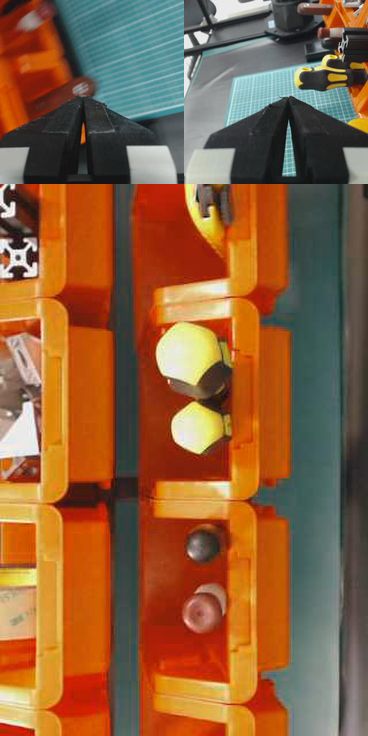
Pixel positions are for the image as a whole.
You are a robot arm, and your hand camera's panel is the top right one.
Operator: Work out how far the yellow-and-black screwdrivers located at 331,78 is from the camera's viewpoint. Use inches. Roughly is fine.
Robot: About 12 in.
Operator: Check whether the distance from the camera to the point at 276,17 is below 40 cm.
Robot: no
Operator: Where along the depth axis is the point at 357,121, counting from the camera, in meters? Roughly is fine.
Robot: The point at 357,121 sits about 0.24 m away.
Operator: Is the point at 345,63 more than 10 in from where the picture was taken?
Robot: yes
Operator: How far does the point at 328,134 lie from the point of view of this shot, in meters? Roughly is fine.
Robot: About 0.08 m.
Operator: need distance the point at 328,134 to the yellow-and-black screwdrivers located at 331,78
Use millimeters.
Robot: 224 mm
